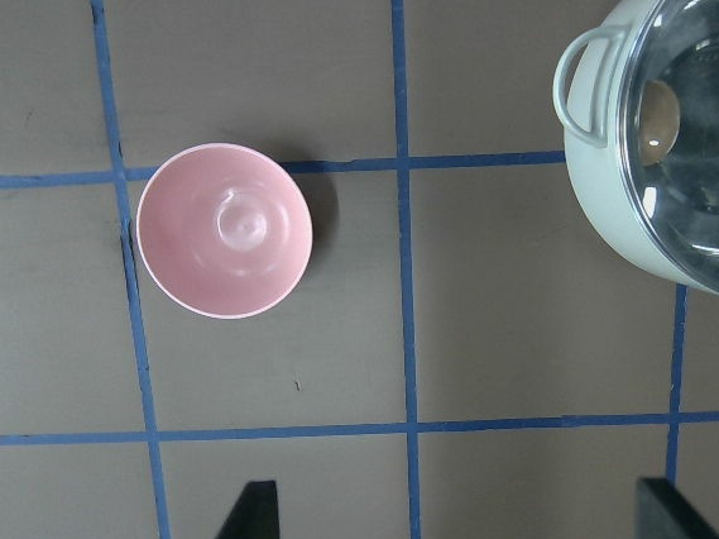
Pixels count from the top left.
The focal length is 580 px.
<question>To get my fingers lined up with the lid, which way and how far do I move sideways?</question>
<answer>From here, 22.3 centimetres to the right.</answer>
<question>Is the lid beyond where the jaws end up after a 20 centimetres advance along their pointing direction?</question>
<answer>Yes.</answer>
<question>What vertical jog, in the gripper frame, puts the fingertips in line with the lid?</question>
<answer>Jog 17.8 centimetres up.</answer>
